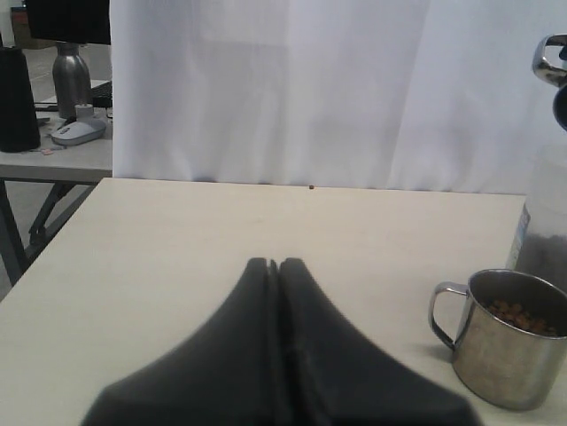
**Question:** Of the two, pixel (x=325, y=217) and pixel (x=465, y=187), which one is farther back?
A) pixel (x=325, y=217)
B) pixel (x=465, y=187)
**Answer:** B

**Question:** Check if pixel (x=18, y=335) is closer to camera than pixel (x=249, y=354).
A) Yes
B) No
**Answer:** B

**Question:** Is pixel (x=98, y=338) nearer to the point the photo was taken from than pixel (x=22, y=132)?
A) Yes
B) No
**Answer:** A

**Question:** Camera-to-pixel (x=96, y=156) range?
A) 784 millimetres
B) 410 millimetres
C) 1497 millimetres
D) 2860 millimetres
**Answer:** A

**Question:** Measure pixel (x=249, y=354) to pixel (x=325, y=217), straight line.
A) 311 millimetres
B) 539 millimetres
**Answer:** B

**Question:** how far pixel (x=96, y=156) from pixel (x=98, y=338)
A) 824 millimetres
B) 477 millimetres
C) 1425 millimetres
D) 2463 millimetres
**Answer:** B

